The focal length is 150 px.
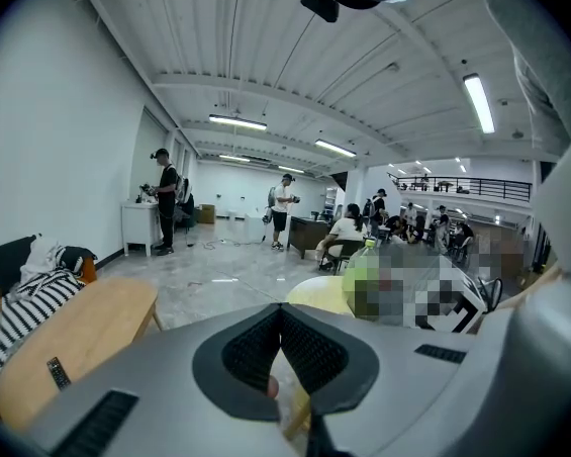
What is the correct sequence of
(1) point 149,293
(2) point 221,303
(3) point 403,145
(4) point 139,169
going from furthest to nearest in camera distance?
(3) point 403,145, (4) point 139,169, (2) point 221,303, (1) point 149,293

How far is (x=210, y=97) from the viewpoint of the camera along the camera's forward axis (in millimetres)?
2161

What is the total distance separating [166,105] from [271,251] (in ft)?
12.022

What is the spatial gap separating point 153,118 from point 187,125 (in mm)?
1065

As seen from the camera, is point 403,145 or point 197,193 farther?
point 197,193

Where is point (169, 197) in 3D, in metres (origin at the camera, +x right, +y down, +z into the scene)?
(-1.746, -0.473, 1.938)

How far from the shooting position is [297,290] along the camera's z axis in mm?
499

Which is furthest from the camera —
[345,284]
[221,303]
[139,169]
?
[139,169]

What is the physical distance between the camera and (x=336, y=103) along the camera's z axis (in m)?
2.167

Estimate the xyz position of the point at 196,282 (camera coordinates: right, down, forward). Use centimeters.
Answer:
(-102.5, 63.0, 155.8)

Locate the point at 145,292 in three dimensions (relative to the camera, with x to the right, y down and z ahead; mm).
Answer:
(-766, 354, 614)

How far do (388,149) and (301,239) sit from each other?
307.4 centimetres

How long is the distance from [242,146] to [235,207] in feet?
7.129

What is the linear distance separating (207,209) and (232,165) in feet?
5.867

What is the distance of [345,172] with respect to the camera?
530.9 cm

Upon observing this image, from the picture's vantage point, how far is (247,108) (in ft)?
8.522

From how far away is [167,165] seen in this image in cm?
181.6

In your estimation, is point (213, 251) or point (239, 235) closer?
point (213, 251)

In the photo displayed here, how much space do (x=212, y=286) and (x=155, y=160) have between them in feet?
10.103

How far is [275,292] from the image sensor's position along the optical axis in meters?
1.691

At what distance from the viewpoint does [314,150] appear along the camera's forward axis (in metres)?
4.275

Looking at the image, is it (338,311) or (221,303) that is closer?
(338,311)

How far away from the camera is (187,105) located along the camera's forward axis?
2320 mm
